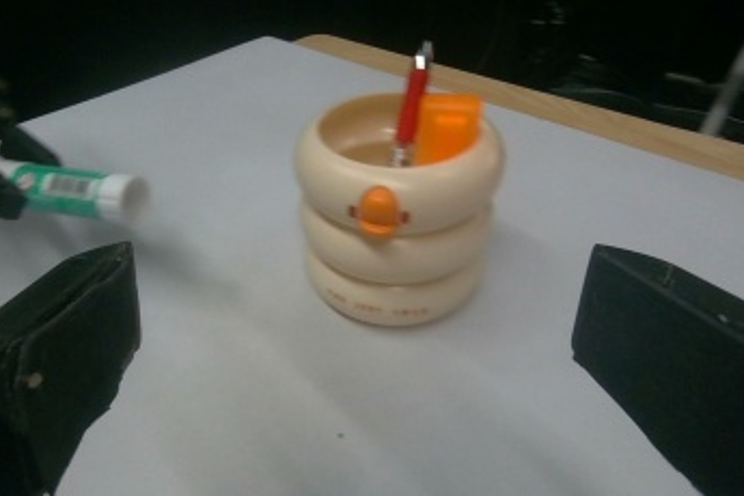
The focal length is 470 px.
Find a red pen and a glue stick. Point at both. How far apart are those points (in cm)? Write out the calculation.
Red pen: at (417, 78), depth ≈ 24.3 cm
Glue stick: at (80, 193), depth ≈ 23.5 cm
Offset across the image ≈ 18.1 cm
Depth offset = 24.3 − 23.5 = 0.8 cm
Total distance = √(offset across the image² + depth offset²) = √(18.1² + 0.8²) = 18.1 cm
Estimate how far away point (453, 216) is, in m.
0.20
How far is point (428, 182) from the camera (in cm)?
19.6
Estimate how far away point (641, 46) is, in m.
1.52
